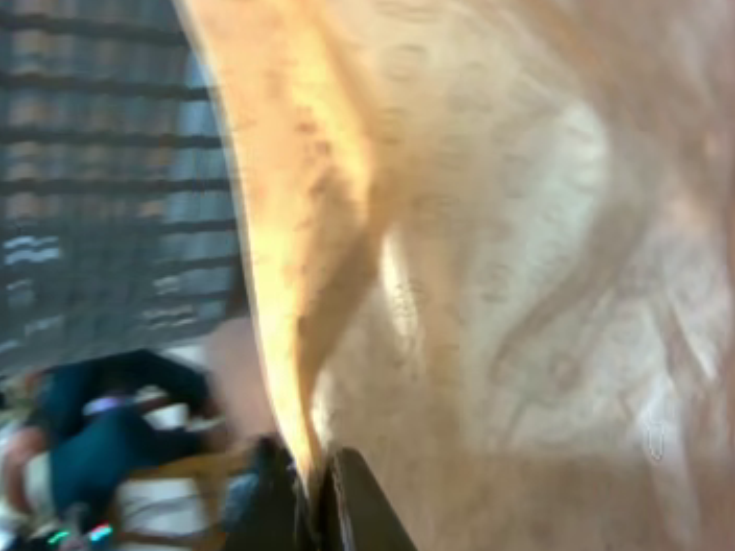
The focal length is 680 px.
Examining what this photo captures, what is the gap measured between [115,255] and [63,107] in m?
0.12

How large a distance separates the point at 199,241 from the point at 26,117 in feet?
0.56

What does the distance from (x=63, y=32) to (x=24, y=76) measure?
36mm

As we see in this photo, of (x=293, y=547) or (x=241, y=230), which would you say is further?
(x=241, y=230)

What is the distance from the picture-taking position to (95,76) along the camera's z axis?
1.356ft

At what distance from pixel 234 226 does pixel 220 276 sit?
0.05m

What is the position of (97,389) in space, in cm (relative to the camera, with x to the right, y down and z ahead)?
(-84.5, 35.5, 207.8)

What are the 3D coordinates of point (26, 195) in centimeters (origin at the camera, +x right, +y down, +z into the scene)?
(-22.6, -5.3, 43.1)

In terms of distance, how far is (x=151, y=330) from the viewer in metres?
0.56

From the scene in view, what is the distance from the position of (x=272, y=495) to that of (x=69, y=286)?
0.46 meters

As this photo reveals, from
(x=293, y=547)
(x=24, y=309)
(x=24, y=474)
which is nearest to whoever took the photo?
(x=293, y=547)

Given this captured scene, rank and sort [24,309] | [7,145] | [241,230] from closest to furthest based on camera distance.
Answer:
1. [7,145]
2. [24,309]
3. [241,230]

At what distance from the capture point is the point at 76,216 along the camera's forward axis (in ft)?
1.51

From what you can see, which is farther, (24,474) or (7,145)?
(24,474)

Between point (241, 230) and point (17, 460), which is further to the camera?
point (17, 460)

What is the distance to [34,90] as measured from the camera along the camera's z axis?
1.302 ft

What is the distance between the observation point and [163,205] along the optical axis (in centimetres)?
49.9

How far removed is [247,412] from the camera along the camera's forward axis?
645mm

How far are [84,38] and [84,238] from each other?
0.15m

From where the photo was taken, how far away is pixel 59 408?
6.468ft

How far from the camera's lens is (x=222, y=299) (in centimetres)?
58.9

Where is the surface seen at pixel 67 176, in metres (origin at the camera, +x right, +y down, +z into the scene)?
(-0.203, -0.067, 0.441)

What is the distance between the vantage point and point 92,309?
20.23 inches
